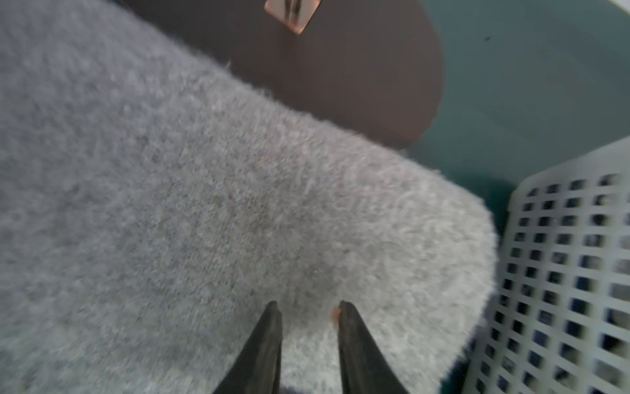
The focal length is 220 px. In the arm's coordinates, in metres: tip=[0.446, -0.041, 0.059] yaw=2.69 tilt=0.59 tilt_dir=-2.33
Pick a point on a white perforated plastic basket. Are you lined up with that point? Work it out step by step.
White perforated plastic basket: at (554, 338)
Spot straight below the gripper: (311, 313)
Error right in the image ≈ 0.117 m
Error up in the image ≈ -0.016 m
Image right, in the arm's axes = (cos(yaw), sin(yaw)) = (cos(2.69), sin(2.69)) = (-0.900, 0.436)
Image up, in the arm's axes = (-sin(yaw), cos(yaw)) = (-0.436, -0.900)
Move = error right · image right + error up · image up = 0.117 · (-0.900, 0.436) + (-0.016) · (-0.436, -0.900) = (-0.098, 0.065) m
Target = tip + move = (0.446, -0.041) + (-0.098, 0.065) = (0.348, 0.024) m
Distance to move = √((-0.098)² + 0.065²) = 0.118 m
Lined up (within 0.02 m)? 0.118 ≥ 0.02, so no
